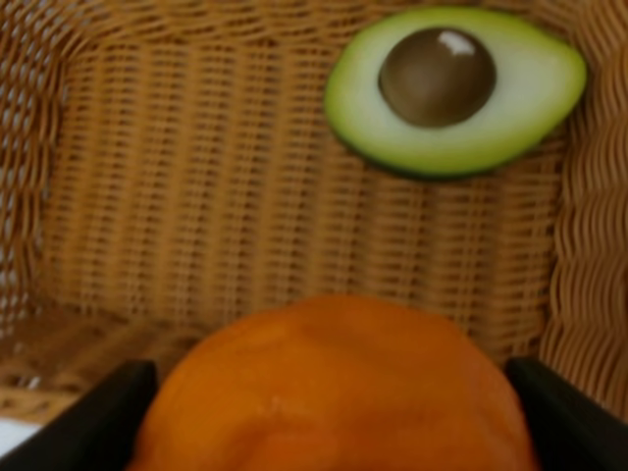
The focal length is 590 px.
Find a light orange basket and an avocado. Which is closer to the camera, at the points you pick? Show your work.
Light orange basket: pixel (183, 195), depth ≈ 27.3 cm
Avocado: pixel (442, 92), depth ≈ 19.7 cm
Compare the depths: 19.7 < 27.3
Closer to the camera: avocado
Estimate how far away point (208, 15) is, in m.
0.262
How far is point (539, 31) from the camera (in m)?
0.213
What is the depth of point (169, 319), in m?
0.264
